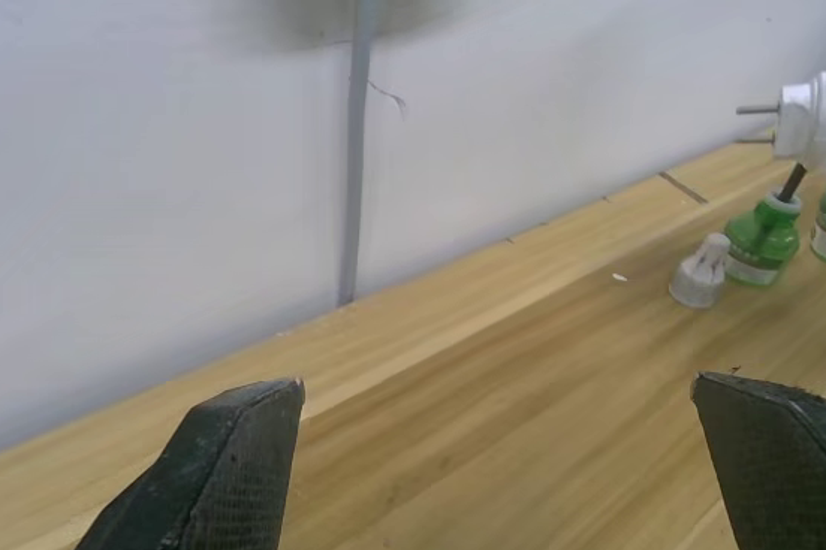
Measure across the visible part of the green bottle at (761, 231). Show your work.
Real size ≈ 5.0 cm
Endpoints: (760, 286), (763, 199)
Size in pixels = √((763 - 760)² + (286 - 199)²) = 87 px
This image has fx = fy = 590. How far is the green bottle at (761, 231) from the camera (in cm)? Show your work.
Distance = focal length × real size / size in pixels = 590 × 5.0 / 87 = 33.9 cm
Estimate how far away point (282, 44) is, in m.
0.21
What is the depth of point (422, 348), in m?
0.28
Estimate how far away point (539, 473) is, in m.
0.24
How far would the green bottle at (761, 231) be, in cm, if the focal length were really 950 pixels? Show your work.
Distance = focal length × real size / size in pixels = 950 × 5.0 / 87 = 54.6 cm
